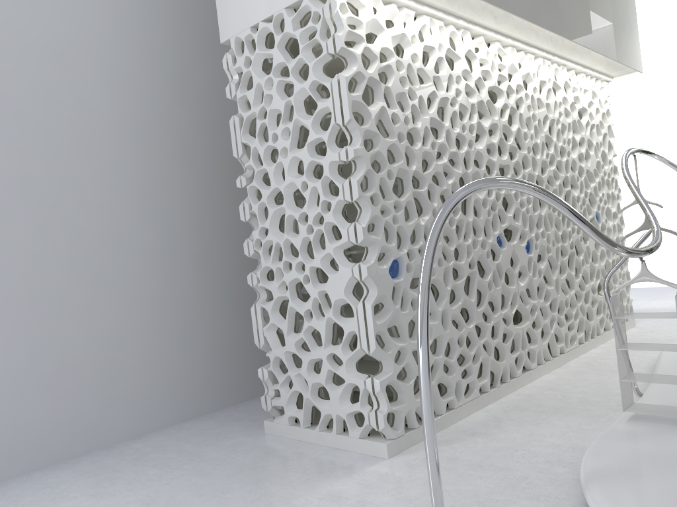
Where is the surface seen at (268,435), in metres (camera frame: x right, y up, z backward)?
(-0.55, -1.43, -4.59)

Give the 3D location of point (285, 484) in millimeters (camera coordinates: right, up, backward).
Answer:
(-324, -1408, -3573)

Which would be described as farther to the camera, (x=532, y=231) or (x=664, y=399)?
(x=532, y=231)

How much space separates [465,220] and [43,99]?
11.4 feet

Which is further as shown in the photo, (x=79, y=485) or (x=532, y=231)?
(x=532, y=231)

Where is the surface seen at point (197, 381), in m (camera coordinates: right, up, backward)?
(-1.30, -1.19, -5.40)

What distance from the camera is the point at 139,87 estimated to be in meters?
5.21

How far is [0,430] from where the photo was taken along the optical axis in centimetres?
421

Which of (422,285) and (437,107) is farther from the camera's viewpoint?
(437,107)

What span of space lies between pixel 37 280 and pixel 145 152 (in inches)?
56.9

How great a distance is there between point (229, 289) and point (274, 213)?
64.2 inches

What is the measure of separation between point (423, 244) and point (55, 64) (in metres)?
3.26

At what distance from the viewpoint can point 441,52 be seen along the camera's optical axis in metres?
4.68

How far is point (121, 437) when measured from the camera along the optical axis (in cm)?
485

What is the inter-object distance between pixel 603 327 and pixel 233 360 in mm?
4154

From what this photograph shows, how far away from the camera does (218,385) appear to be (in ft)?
18.3

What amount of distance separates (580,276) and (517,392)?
192cm

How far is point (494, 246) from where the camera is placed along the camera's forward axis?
505cm

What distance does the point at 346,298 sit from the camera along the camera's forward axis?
3.93 metres

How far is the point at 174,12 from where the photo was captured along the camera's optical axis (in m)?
5.54

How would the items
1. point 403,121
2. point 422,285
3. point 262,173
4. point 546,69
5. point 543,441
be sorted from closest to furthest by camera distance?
point 422,285 < point 543,441 < point 403,121 < point 262,173 < point 546,69

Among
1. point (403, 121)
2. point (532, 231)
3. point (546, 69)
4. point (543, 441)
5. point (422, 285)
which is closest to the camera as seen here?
point (422, 285)

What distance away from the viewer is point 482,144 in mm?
5014
